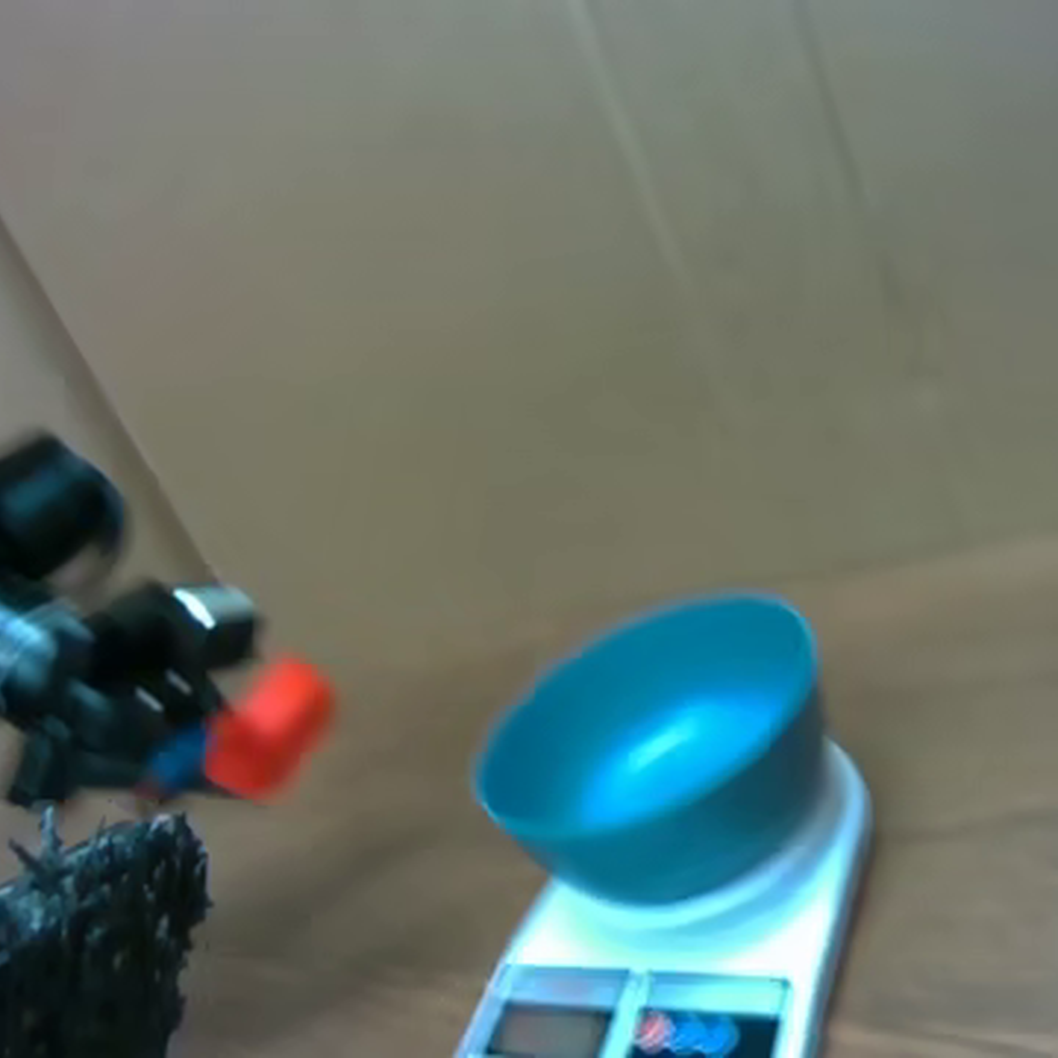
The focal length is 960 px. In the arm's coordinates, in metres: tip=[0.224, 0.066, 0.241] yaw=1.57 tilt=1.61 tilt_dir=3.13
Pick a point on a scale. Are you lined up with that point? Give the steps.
Scale: at (706, 974)
Spot straight below the gripper: below the picture
Gap right in the picture ≈ -0.082 m
Gap up in the picture ≈ 0.215 m
Picture right, in the arm's axes = (cos(yaw), sin(yaw)) = (cos(1.57), sin(1.57)) = (0.001, 1.000)
Picture up, in the arm's axes = (-sin(yaw), cos(yaw)) = (-1.000, 0.001)
Move = gap right × picture right + gap up × picture up = -0.082 × (0.001, 1.000) + 0.215 × (-1.000, 0.001) = (-0.215, -0.082) m
Target = tip + move = (0.224, 0.066) + (-0.215, -0.082) = (0.009, -0.016) m
Length of the move = √((-0.215)² + (-0.082)²) = 0.230 m
Lined up (within 0.02 m)? 0.230 ≥ 0.02, so no
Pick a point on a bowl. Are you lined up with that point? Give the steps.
Bowl: at (648, 750)
Spot straight below the gripper: below the picture
Gap right in the picture ≈ -0.103 m
Gap up in the picture ≈ 0.351 m
Picture right, in the arm's axes = (cos(yaw), sin(yaw)) = (cos(1.57), sin(1.57)) = (0.001, 1.000)
Picture up, in the arm's axes = (-sin(yaw), cos(yaw)) = (-1.000, 0.001)
Move = gap right × picture right + gap up × picture up = -0.103 × (0.001, 1.000) + 0.351 × (-1.000, 0.001) = (-0.351, -0.103) m
Target = tip + move = (0.224, 0.066) + (-0.351, -0.103) = (-0.127, -0.037) m
Length of the move = √((-0.351)² + (-0.103)²) = 0.366 m
Lined up (within 0.02 m)? 0.366 ≥ 0.02, so no
